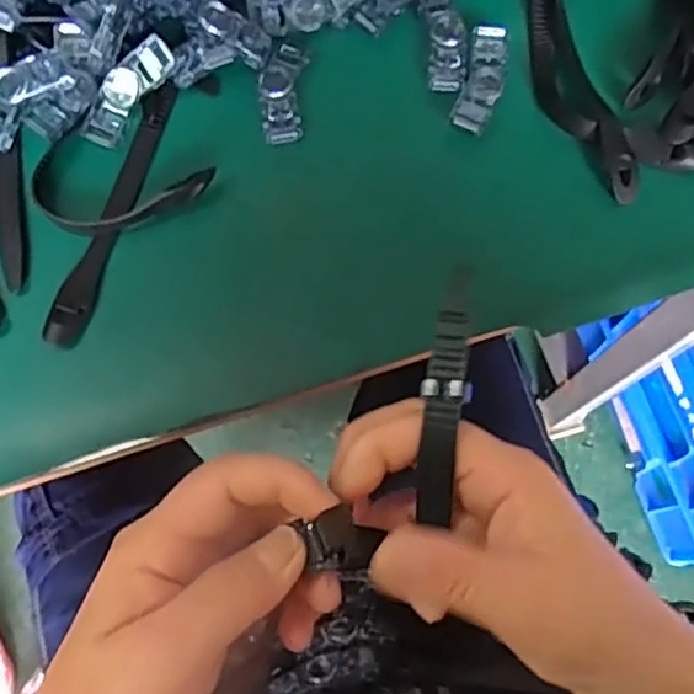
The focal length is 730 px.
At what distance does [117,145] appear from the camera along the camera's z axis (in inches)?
14.47

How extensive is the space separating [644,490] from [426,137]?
867 millimetres

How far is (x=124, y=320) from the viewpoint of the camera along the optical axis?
346mm

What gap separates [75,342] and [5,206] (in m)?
0.083

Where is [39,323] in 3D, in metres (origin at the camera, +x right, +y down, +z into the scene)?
(-0.143, -0.011, 0.340)

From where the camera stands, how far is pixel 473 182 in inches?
14.24

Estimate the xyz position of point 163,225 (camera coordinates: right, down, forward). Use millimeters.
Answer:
(-90, -59, 356)

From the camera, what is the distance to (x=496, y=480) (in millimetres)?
247

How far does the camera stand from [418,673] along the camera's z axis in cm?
40.1

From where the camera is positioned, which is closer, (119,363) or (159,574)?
(159,574)

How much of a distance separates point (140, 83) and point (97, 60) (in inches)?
0.88

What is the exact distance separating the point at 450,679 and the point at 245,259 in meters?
0.255

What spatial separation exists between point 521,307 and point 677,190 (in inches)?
4.01

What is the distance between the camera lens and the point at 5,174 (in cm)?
36.6

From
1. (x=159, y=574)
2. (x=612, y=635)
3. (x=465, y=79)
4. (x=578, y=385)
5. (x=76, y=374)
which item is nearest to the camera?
(x=159, y=574)

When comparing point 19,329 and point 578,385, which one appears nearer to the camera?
point 19,329

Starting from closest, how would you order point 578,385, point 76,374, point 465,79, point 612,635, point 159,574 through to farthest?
point 159,574
point 612,635
point 76,374
point 465,79
point 578,385

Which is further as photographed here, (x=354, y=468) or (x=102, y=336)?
(x=102, y=336)

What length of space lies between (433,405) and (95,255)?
192 mm

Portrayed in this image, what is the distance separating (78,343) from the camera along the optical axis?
34.0 centimetres

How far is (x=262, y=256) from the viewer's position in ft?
1.180

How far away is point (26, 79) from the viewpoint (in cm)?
35.7

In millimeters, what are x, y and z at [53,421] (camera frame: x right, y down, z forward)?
(-135, 34, 334)
